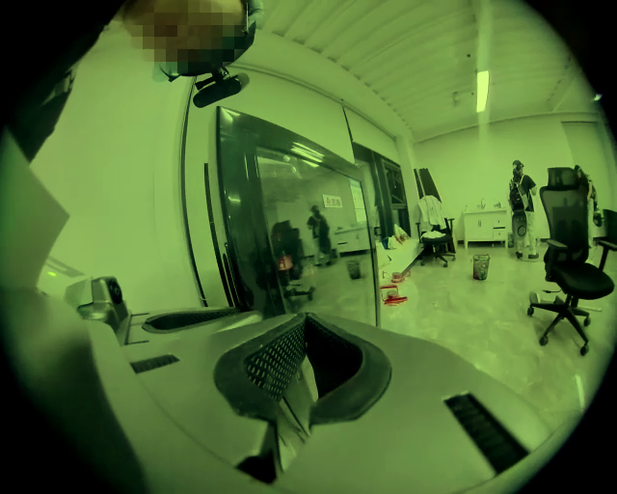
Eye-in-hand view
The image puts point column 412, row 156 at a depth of 247 centimeters.
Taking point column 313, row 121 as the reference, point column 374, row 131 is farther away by 76 centimeters.
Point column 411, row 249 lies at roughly 201 centimeters from the camera.
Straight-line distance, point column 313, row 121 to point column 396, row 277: 162 centimeters.
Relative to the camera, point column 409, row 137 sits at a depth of 253 centimeters.
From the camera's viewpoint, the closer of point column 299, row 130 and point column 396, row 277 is point column 396, row 277.
